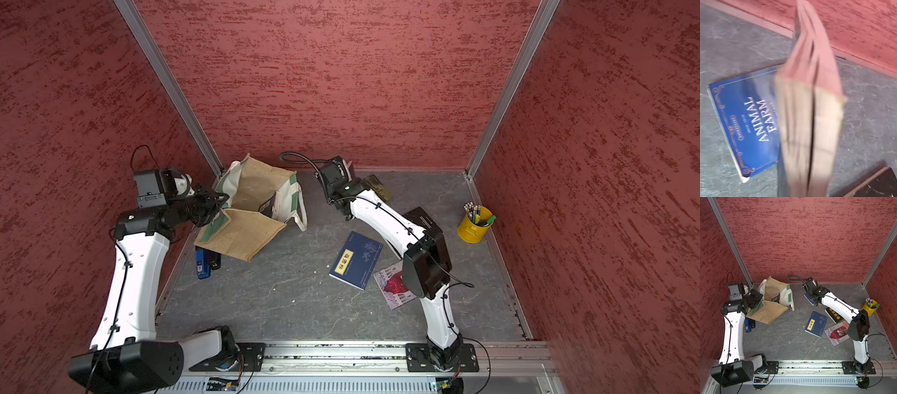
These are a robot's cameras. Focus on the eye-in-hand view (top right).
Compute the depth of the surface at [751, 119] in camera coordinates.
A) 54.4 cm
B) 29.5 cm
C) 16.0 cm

B)

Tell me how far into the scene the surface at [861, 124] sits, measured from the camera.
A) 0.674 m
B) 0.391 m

B)

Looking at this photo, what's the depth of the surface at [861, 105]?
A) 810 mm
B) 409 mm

B)

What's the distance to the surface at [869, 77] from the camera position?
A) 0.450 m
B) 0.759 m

A)

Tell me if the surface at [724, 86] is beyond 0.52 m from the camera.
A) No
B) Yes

A)

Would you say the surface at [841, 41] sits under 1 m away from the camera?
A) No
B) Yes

B)

